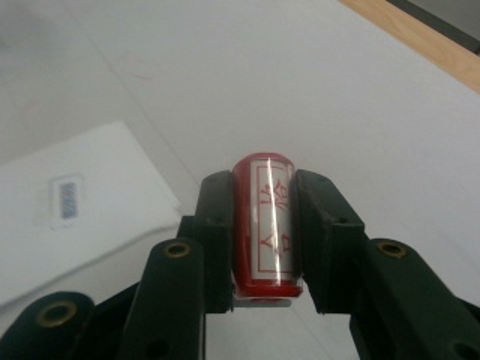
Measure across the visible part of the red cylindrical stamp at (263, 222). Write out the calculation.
True span ~ 4.4 cm
Edge pixels: (259, 153), (268, 298)
Span in the image = sqrt((268 - 259)**2 + (298 - 153)**2) = 145 px
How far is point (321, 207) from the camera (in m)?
0.080
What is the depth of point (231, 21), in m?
0.375
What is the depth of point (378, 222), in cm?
24.4
